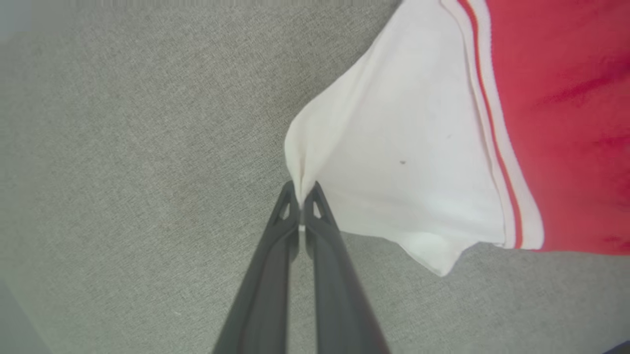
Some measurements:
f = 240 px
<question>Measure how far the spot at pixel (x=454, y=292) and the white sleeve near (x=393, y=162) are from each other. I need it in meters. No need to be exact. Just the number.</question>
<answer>0.10</answer>
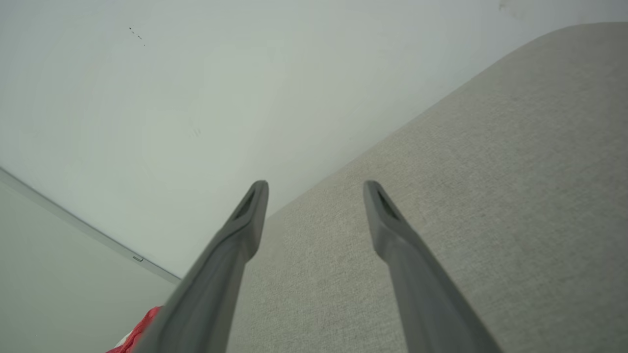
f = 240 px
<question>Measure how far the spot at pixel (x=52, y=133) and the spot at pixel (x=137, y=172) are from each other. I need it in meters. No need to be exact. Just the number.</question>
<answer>0.28</answer>
